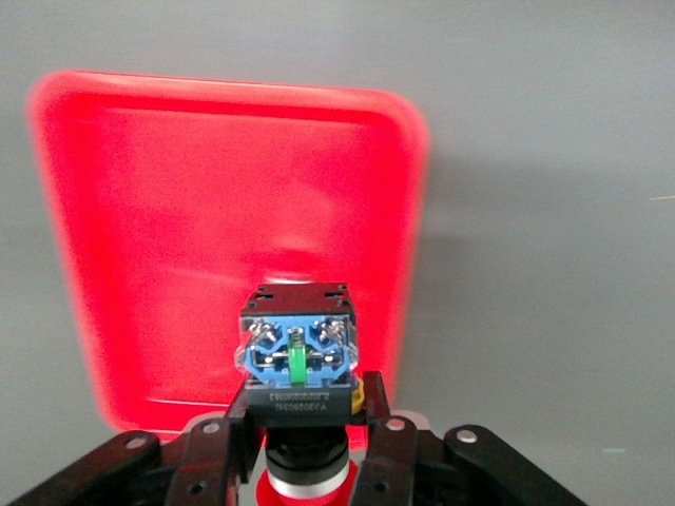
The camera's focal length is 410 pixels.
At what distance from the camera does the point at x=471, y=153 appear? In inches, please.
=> approximately 12.3 in
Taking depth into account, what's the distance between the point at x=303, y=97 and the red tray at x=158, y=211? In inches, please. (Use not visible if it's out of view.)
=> approximately 5.9 in
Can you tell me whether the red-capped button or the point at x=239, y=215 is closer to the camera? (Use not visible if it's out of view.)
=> the red-capped button
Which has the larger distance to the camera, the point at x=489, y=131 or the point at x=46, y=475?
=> the point at x=46, y=475
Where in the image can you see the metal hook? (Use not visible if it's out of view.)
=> not visible
